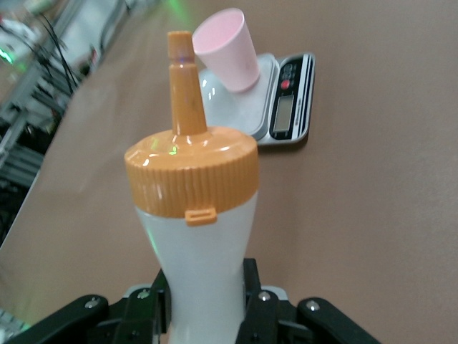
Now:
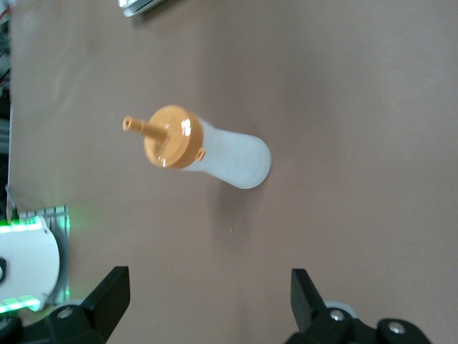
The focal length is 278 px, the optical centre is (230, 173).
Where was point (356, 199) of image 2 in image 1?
out of view
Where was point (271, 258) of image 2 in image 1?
out of view
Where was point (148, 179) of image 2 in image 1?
out of view
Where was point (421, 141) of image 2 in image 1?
out of view
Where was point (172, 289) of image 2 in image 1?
out of view
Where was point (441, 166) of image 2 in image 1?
out of view
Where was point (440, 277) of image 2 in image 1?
out of view
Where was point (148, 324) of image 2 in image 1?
out of view
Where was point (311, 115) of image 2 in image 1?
out of view
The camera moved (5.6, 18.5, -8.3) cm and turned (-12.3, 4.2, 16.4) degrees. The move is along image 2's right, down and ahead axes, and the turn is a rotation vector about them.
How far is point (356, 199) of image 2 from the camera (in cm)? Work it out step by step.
Match in image 1: out of view, so can't triangulate
Estimated depth ≈ 30.0 cm
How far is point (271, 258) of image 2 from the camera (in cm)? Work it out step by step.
Match in image 1: out of view, so can't triangulate
Estimated depth ≈ 34.0 cm
